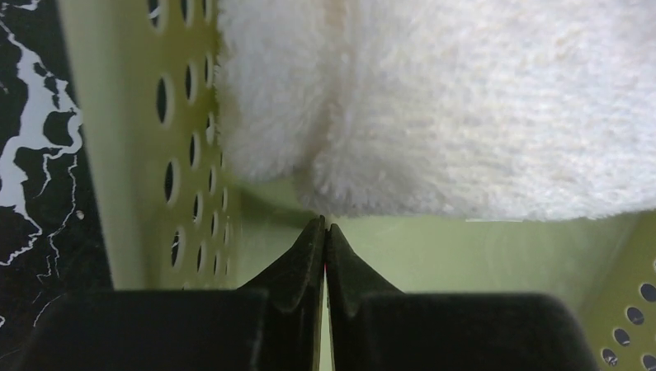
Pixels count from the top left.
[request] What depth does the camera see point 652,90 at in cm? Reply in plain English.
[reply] I'd estimate 12.1 centimeters.
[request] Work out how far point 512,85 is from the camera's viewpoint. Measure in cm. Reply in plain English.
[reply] I'd say 11.8 centimeters.
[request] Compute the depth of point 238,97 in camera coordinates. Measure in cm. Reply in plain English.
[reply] 12.0 centimeters.
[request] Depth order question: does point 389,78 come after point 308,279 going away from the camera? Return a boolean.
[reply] true
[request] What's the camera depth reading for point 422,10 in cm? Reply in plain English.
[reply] It's about 11.0 centimeters away.
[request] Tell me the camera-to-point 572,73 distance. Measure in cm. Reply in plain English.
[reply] It's roughly 11.9 centimeters from the lens.
